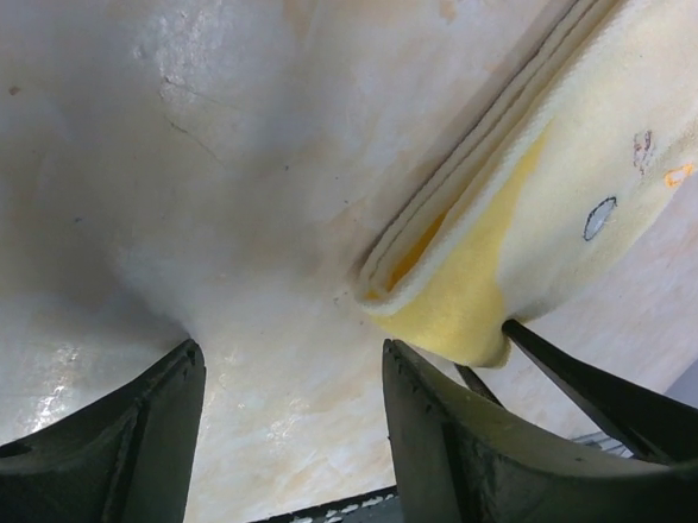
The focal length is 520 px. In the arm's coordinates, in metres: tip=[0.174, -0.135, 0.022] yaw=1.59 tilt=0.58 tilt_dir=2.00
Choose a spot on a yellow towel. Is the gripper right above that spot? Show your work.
Yellow towel: pixel (652, 82)
Where the gripper would land: (264, 320)
Error right in the image: about 0.147 m
Error up in the image: about 0.055 m
Image right, in the arm's axes = (cos(yaw), sin(yaw)) = (cos(1.59), sin(1.59)) = (-0.019, 1.000)
Image up, in the arm's axes = (-sin(yaw), cos(yaw)) = (-1.000, -0.019)
Move = error right * image right + error up * image up = 0.147 * (-0.019, 1.000) + 0.055 * (-1.000, -0.019) = (-0.058, 0.146) m
New position = tip + move = (0.174, -0.135) + (-0.058, 0.146) = (0.116, 0.011) m
Distance to move = sqrt((-0.058)^2 + 0.146^2) = 0.157 m
Lined up (within 0.02 m)? 0.157 >= 0.02, so no
